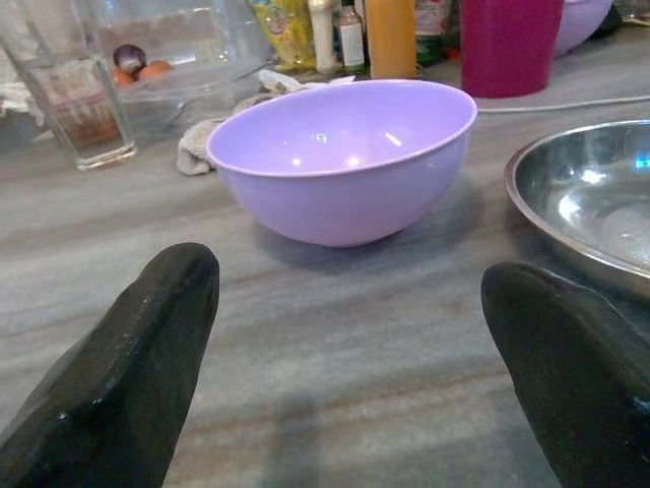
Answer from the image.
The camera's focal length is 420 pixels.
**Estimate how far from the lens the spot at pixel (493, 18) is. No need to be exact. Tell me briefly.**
Close to 15 in.

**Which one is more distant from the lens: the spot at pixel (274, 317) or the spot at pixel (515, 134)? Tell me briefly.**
The spot at pixel (515, 134) is more distant.

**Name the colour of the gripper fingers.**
Black or very dark grey

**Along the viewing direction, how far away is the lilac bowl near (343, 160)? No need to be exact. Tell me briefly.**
I'd estimate 11 in.

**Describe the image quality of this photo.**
The photo is somewhat soft and grainy, with bright reflections on the shiny surfaces.

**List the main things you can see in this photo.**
There are bowls, a drinking glass, a clear plastic container, a cloth, some bottles and two dark gripper fingers on a countertop.

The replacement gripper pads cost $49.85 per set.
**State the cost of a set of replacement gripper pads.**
A set of replacement gripper pads costs $49.85.

